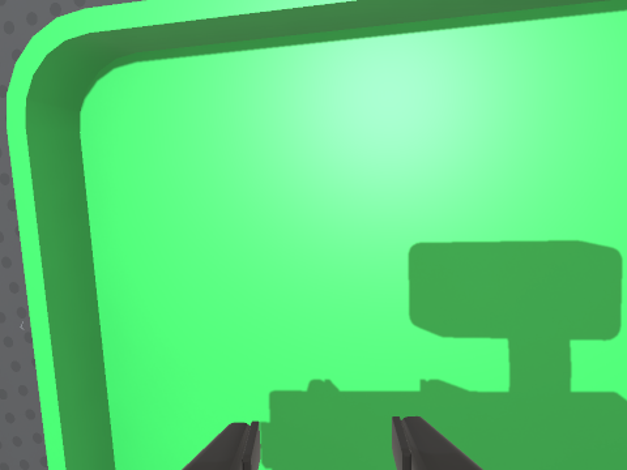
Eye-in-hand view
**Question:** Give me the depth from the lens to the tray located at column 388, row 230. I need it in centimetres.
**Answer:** 15.9cm

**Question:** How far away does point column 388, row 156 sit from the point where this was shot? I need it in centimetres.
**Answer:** 15.7cm

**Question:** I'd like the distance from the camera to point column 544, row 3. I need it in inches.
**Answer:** 5.4in

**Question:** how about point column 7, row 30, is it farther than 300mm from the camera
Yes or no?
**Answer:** no

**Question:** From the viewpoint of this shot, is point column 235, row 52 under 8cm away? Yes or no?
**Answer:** no

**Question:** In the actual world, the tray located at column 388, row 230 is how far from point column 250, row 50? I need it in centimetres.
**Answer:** 7.4cm

